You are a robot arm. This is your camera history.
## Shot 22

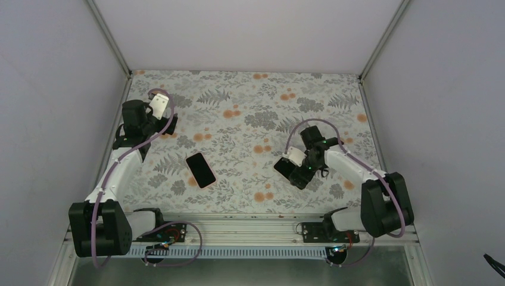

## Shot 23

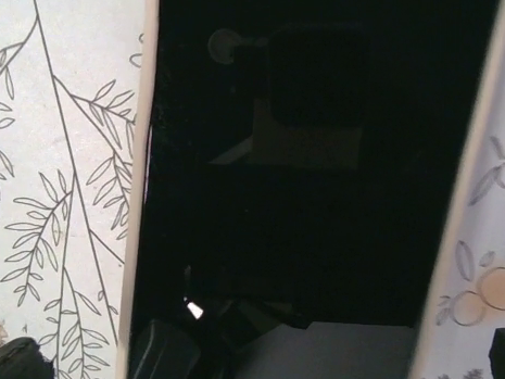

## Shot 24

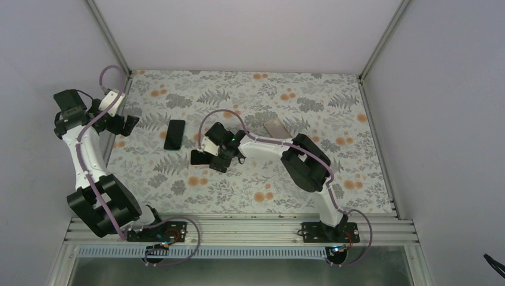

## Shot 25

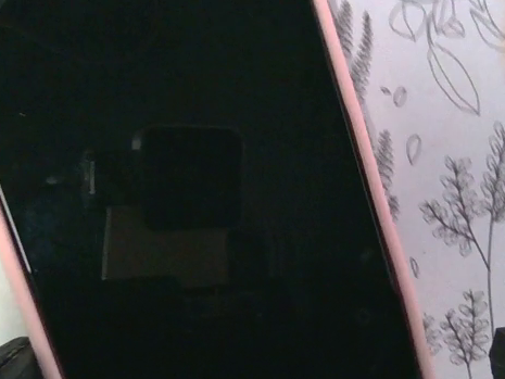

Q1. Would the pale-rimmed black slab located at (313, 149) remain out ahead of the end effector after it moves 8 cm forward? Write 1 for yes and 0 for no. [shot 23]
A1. 0

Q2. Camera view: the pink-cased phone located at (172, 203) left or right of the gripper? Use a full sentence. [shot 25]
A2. Aligning the TCP with the pink-cased phone located at (172, 203) requires a shift to the left.

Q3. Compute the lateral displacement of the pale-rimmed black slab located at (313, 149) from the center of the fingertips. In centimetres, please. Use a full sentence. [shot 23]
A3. Centering the tool tip on the pale-rimmed black slab located at (313, 149) calls for a sideways translation of 0.9 cm to the right.

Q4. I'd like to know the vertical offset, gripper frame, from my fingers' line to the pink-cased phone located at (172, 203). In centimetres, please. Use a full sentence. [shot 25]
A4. The up/down offset of the pink-cased phone located at (172, 203) from the tool axis, in the gripper's own frame, is 2.7 cm up.

